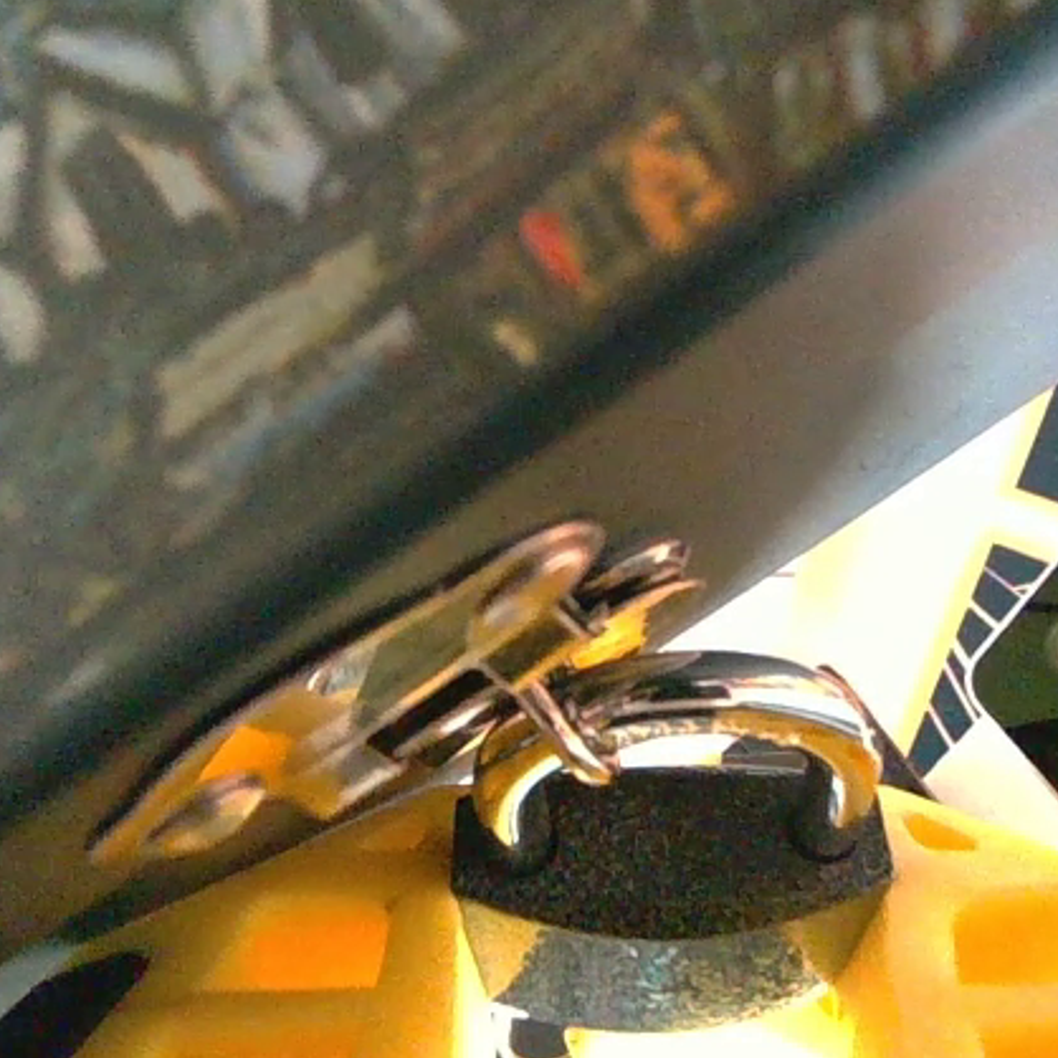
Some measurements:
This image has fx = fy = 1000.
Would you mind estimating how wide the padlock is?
About 1.3 inches.
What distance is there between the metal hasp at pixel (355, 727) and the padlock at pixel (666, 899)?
Roughly 1.0 inches.
